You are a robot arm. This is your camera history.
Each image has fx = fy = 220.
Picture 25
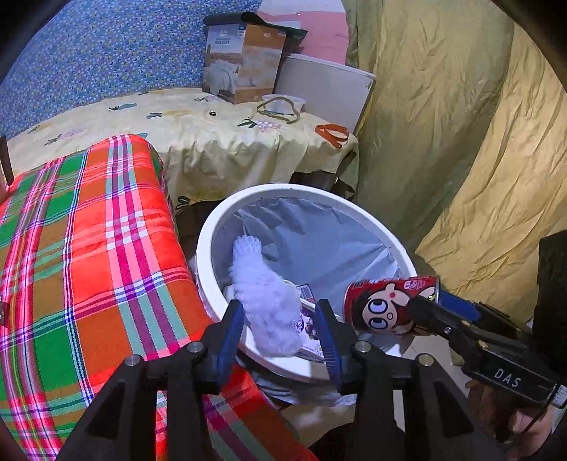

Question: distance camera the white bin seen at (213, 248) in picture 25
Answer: That's 186 millimeters.

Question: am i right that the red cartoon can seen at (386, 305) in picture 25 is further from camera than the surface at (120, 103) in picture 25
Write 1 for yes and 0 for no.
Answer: 0

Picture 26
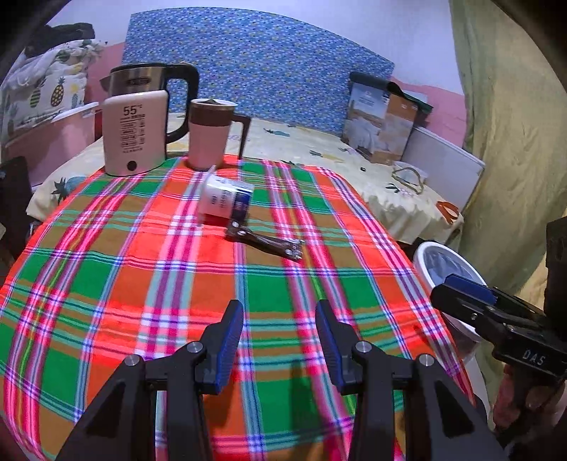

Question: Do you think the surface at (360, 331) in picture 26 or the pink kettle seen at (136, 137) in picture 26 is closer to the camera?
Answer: Should be the surface at (360, 331) in picture 26.

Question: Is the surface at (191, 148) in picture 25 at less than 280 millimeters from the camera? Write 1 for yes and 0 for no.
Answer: 0

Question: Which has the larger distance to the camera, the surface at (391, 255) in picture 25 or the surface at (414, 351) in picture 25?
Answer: The more distant is the surface at (414, 351) in picture 25.

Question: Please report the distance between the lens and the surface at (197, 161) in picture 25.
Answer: Depth: 510 millimeters.

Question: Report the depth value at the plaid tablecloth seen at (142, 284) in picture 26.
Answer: The depth is 174 millimeters.

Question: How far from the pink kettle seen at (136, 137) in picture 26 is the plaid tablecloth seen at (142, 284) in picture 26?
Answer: About 285 millimeters.

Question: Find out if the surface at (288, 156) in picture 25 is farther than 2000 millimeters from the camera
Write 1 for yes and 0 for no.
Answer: 0

